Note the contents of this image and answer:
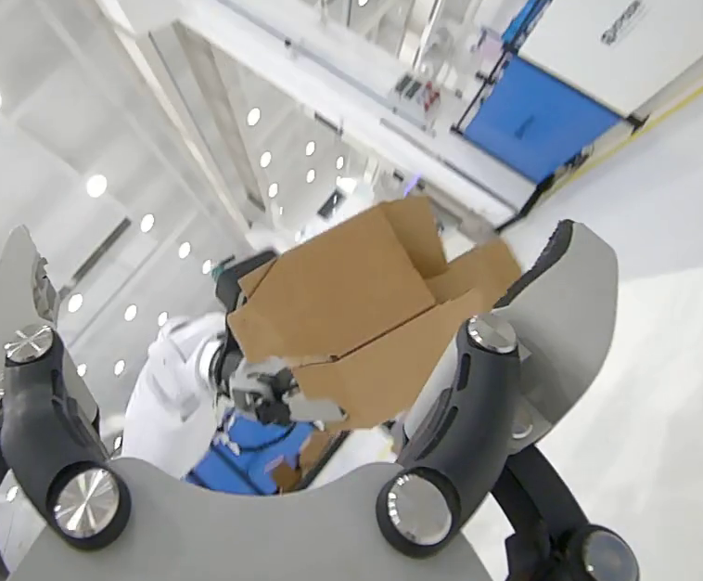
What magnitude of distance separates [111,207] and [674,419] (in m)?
4.881

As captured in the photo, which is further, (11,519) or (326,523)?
(11,519)

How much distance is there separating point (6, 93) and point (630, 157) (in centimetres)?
451.1

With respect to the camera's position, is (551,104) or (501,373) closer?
(501,373)

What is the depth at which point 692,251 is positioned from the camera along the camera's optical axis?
6.118ft

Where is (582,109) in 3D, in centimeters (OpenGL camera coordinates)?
(182.1, 139.9, -361.4)

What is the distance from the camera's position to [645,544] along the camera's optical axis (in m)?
0.326

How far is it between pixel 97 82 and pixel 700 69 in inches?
176.90

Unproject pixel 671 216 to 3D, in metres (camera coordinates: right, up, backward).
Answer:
(1.436, 0.324, -2.180)

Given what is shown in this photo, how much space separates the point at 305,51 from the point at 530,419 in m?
3.929

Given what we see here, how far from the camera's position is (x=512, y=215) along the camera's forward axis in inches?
174.07

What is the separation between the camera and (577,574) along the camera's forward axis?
0.086 metres

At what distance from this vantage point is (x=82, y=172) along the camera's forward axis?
12.195 ft

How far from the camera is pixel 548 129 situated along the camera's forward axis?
12.949 ft

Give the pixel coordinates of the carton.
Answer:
(354, 318)

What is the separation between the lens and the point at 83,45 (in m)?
3.008

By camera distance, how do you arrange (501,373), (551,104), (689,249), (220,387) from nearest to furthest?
1. (501,373)
2. (220,387)
3. (689,249)
4. (551,104)

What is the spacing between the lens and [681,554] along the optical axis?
0.979ft
